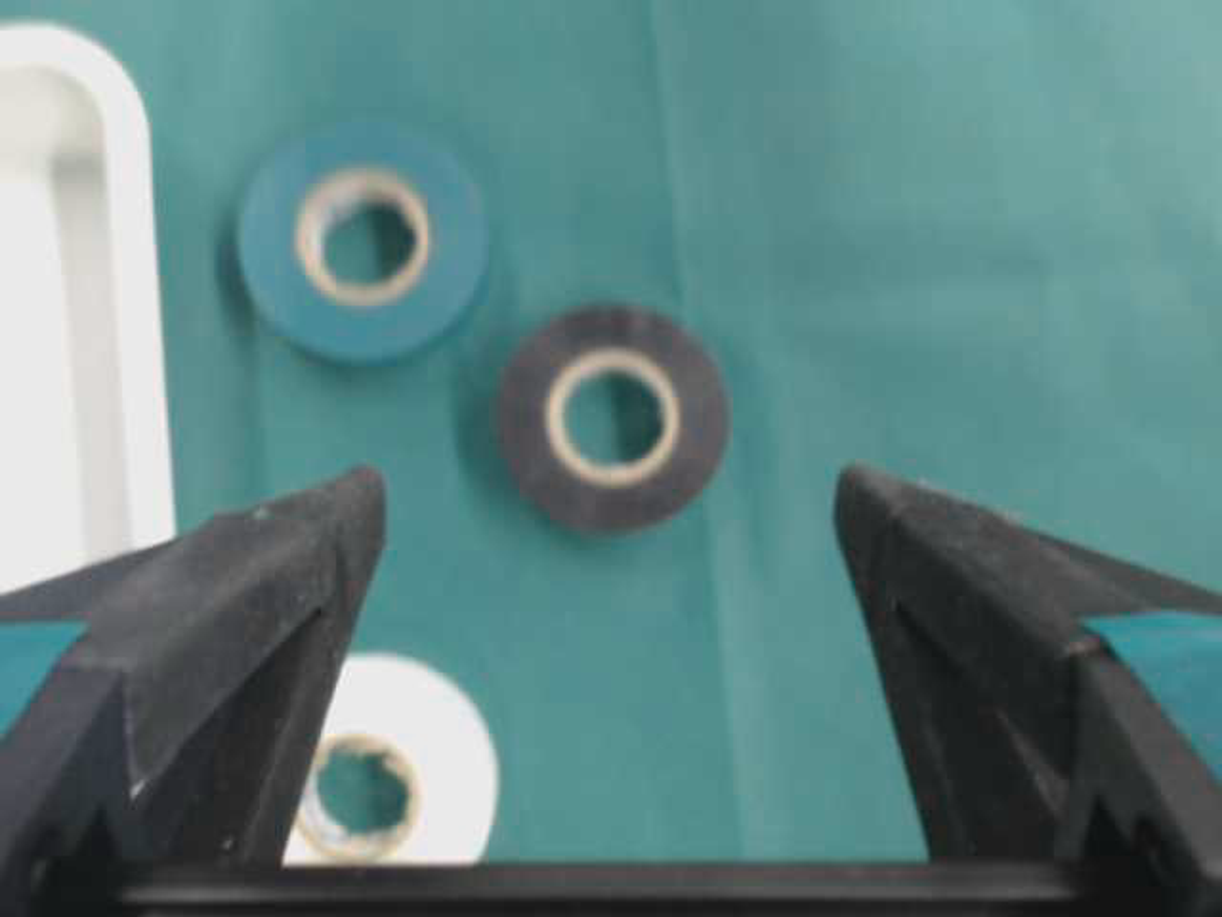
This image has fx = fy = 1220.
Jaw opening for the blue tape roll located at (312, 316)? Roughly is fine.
The physical width of the blue tape roll located at (312, 316) comes out to 72 mm.
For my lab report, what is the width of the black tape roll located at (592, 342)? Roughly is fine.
The width of the black tape roll located at (592, 342) is 66 mm.
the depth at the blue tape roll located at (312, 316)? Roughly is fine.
The distance between the lens and the blue tape roll located at (312, 316) is 352 mm.
